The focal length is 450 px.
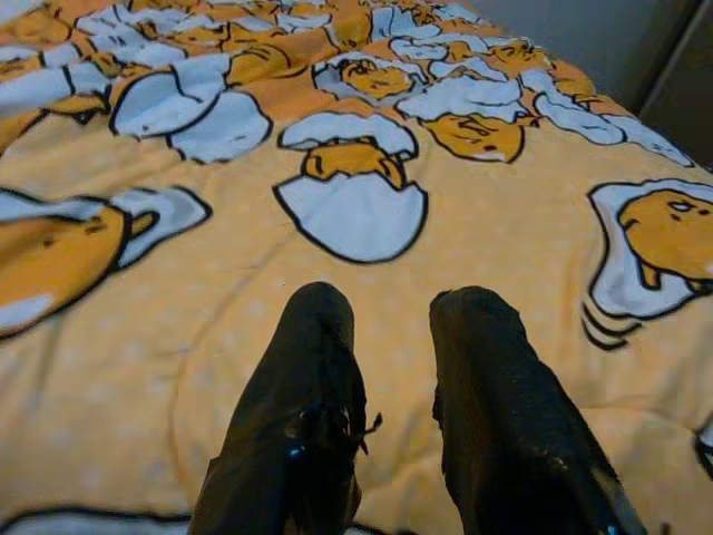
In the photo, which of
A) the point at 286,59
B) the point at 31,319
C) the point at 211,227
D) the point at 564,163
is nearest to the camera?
the point at 31,319

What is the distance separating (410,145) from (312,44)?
0.338 m

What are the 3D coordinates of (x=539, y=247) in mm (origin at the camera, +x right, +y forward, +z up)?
(148, 362, 14)

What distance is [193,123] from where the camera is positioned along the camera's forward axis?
457 mm

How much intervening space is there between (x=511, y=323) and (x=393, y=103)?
533 millimetres

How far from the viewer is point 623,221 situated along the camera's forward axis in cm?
39.5

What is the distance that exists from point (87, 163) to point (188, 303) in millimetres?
182

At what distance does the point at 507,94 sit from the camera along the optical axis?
633 millimetres

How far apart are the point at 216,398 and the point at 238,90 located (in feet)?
1.265

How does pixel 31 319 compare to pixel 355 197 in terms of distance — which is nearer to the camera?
pixel 31 319

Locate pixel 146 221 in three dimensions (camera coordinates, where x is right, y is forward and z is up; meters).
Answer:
(-0.155, 0.336, 0.033)

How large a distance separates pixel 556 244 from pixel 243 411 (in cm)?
35.2

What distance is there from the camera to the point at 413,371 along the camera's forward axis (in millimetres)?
267

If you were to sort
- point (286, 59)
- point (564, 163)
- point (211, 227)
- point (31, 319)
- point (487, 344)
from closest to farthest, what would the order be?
point (487, 344) → point (31, 319) → point (211, 227) → point (564, 163) → point (286, 59)

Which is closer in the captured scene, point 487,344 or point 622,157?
point 487,344

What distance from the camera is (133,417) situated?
0.241m

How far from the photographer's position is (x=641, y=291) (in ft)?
1.103

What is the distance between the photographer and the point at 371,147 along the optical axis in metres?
0.458

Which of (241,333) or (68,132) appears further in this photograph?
(68,132)

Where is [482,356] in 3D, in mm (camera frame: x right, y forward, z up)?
(21, 73, -15)

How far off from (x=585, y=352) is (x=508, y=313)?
248 mm

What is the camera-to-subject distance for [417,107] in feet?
1.834

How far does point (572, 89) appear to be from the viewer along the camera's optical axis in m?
0.691
